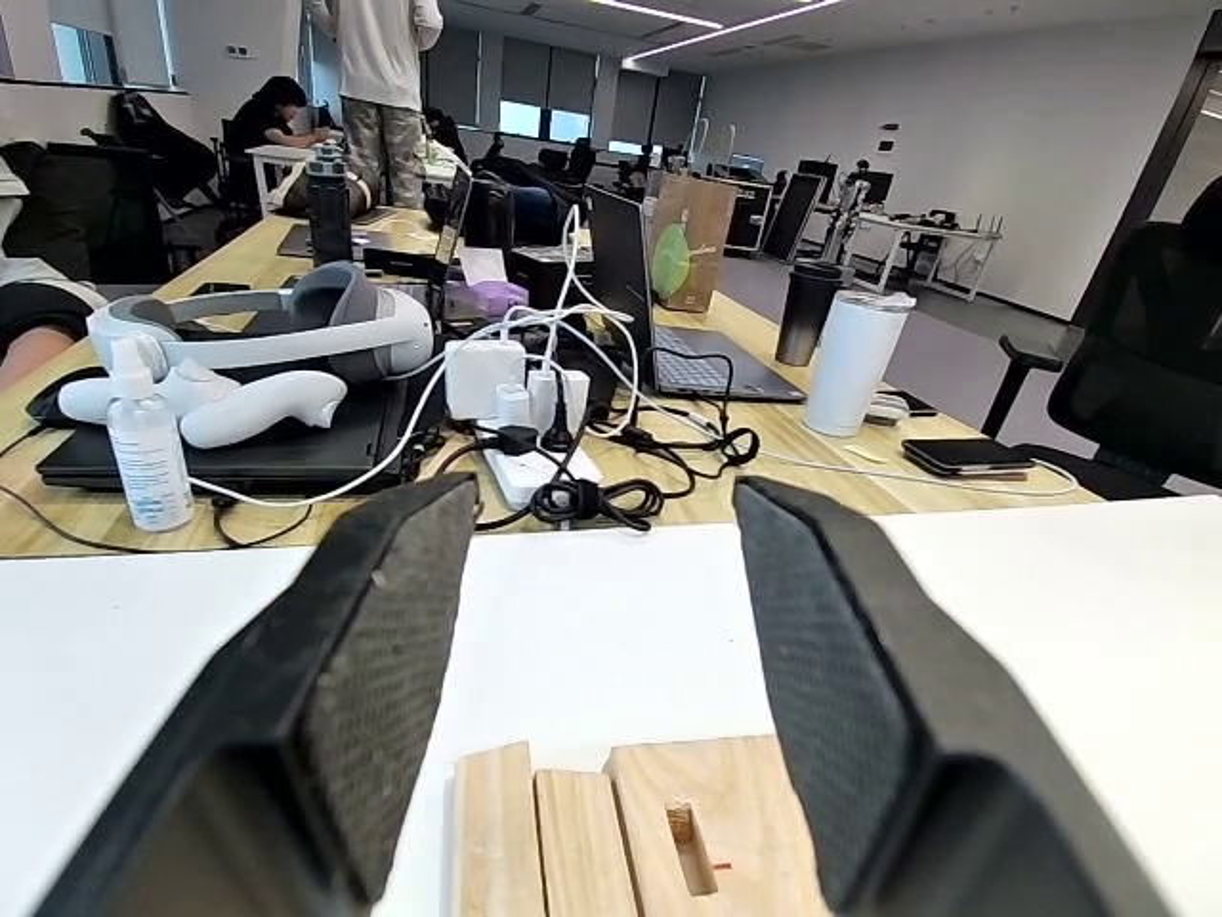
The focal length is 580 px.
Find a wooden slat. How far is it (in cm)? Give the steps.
Position in the image: (587, 877)
Edges: (543, 849), (621, 840)
Size in pixels = √((621 − 543)² + (849 − 840)²) = 79 px
Real size ≈ 3.3 cm
Depth = focal length × real size / size in pixels = 580 × 3.3 / 79 = 24.2 cm
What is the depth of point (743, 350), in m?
1.046
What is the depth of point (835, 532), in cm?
7.3
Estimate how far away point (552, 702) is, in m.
0.330
